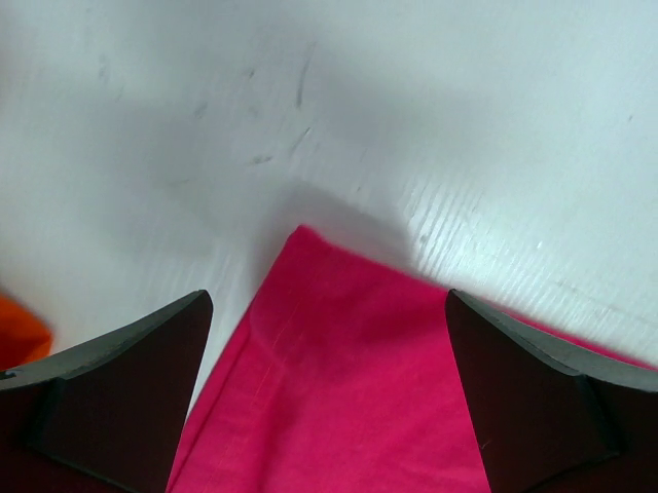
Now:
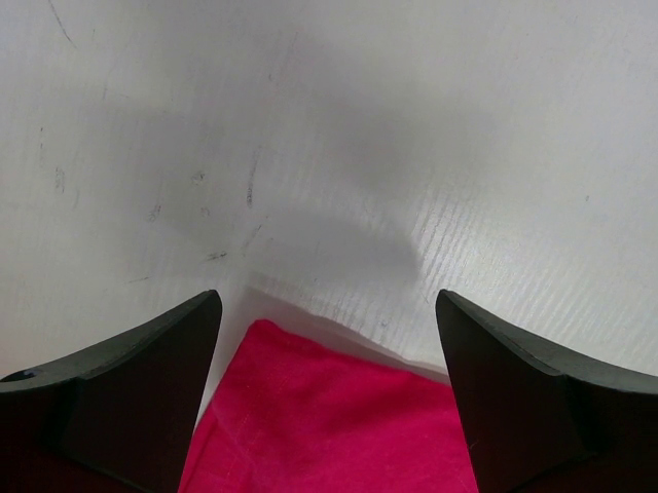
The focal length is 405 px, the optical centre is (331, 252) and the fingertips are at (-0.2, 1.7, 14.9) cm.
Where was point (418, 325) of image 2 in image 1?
[456, 242]
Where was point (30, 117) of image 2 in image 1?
out of view
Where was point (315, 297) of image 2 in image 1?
[359, 203]
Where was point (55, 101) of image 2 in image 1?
out of view
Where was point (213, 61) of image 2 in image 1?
out of view
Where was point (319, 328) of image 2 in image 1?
[363, 232]
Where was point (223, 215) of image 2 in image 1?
[271, 115]
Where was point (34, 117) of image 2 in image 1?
out of view
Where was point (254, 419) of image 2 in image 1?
[295, 324]
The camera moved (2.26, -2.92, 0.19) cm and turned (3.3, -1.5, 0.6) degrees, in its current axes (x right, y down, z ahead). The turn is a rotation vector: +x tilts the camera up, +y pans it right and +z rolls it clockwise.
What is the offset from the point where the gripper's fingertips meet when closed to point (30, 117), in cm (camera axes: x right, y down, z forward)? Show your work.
Match in image 1: out of view, so can't triangulate
Estimated depth ≈ 14.4 cm
Right of the camera ≈ -10.9 cm
Down from the camera ≈ -4.9 cm
From the fingertips = (right, down, depth) − fingertips = (-10.9, -4.9, 14.4) − (-0.2, 1.7, 14.9) = (-10.7, -6.6, -0.5) cm
Between the fingers? no
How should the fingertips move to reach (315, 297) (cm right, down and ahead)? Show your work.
Match in image 1: (359, 203)
Lens distortion: small
Corrected for the turn = (359, 203) rotated by (-3.3, 1.5, -0.6) degrees = (369, 226)
Parallax in y = 226 − 297 = -71 px
Pixels from centre = 226 − 252 = -26 px
Depth = (focal length × move down − pixels from centre × move ahead) / parallax = (405 × (-2.92) − (-26) × 0.19) / (-71) = (-1182.6 − (-4.94)) / (-71) = -1177.66 / (-71) = 16.6 cm
Right of the camera = (x − centre x) × depth / focal length = (315 − 331) × 16.6 / 405 = -0.7 cm
Down from the camera = (y − centre y) × depth / focal length = (297 − 252) × 16.6 / 405 = 1.8 cm
From the fingertips = (right, down, depth) − fingertips = (-0.7, 1.8, 16.6) − (-0.2, 1.7, 14.9) = (-0.5, 0.1, 1.7) cm
Between the fingers? maybe
